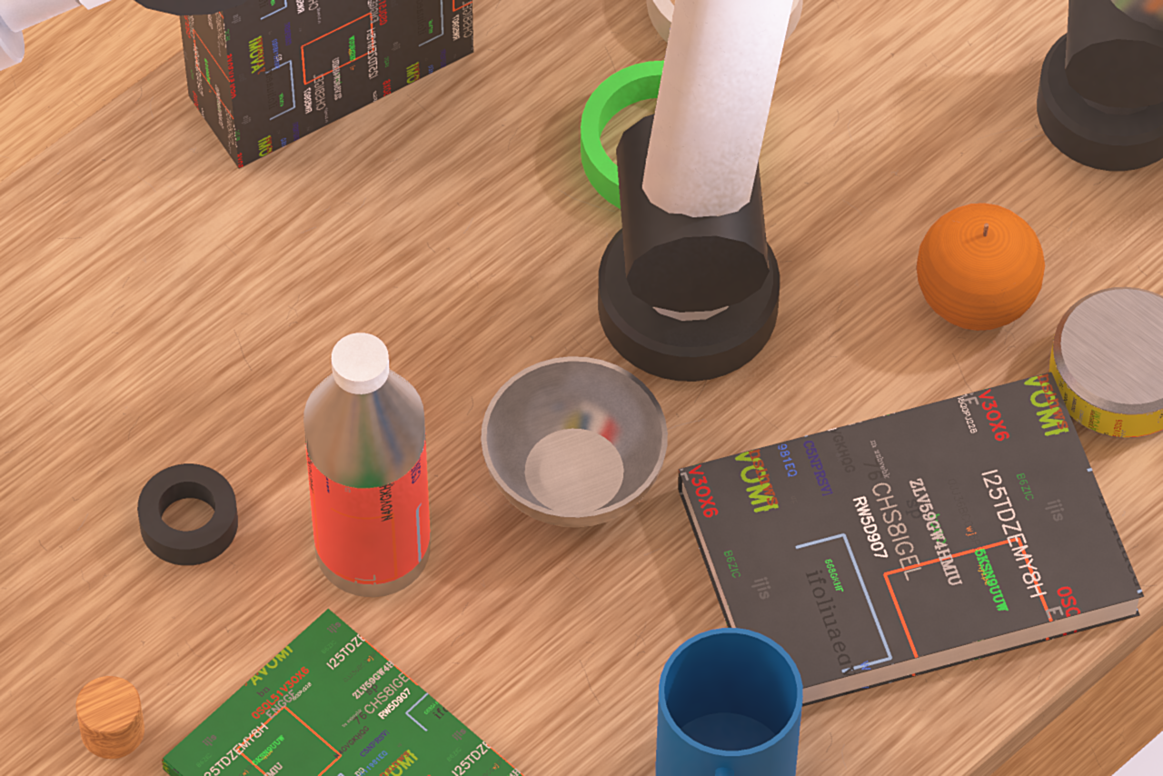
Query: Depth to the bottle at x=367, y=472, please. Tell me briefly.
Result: Close to 2.57 m.
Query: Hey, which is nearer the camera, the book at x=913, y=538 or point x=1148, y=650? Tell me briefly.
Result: The book at x=913, y=538 is nearer the lens.
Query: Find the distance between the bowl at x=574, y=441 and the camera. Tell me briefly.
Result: 2.74 m from the camera.
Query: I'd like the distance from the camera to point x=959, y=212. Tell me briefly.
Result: The camera is 2.75 m from point x=959, y=212.
